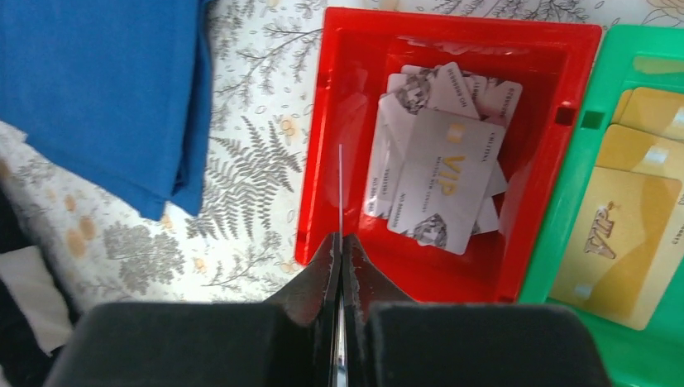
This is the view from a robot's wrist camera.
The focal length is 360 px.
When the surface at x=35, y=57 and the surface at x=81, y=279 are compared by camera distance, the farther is the surface at x=81, y=279.
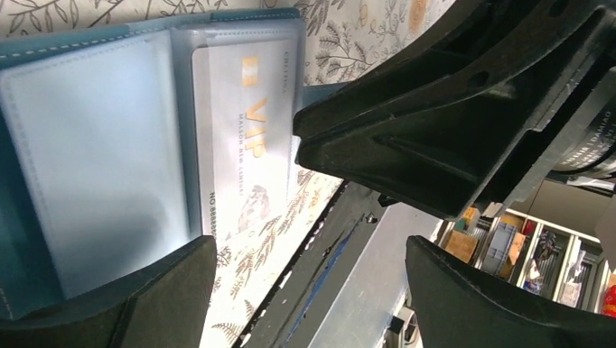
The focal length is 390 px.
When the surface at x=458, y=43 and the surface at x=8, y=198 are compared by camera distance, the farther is the surface at x=458, y=43.
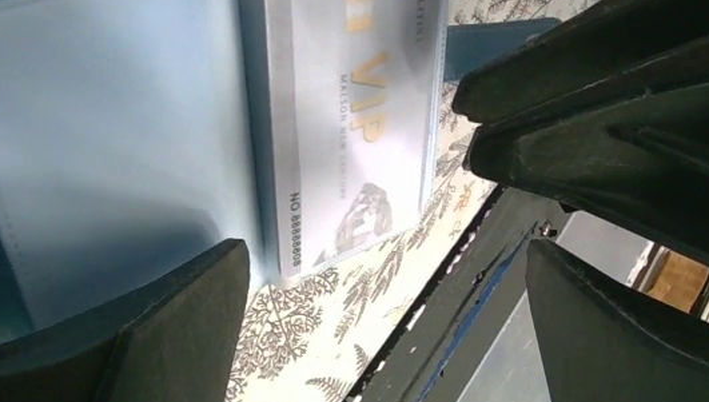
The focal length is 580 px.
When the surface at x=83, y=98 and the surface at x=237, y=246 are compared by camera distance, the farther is the surface at x=237, y=246.
